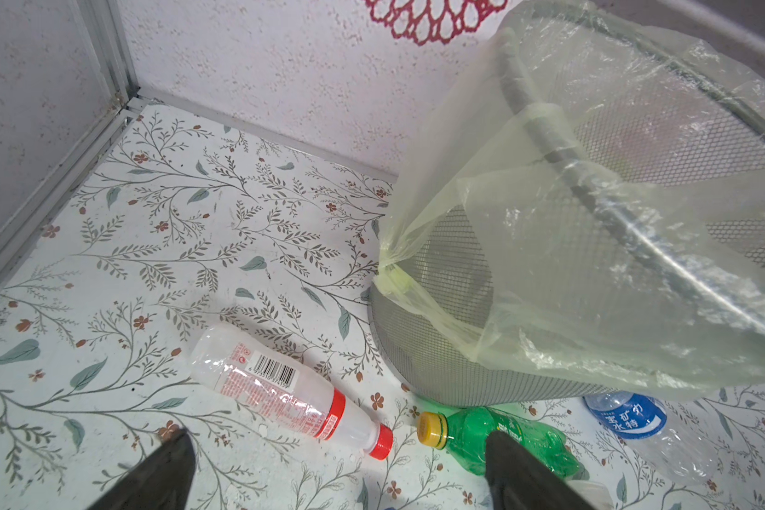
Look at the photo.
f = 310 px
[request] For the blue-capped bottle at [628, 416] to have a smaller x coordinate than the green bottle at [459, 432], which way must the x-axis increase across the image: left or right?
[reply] left
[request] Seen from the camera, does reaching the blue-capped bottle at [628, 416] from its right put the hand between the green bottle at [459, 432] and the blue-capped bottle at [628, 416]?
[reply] no
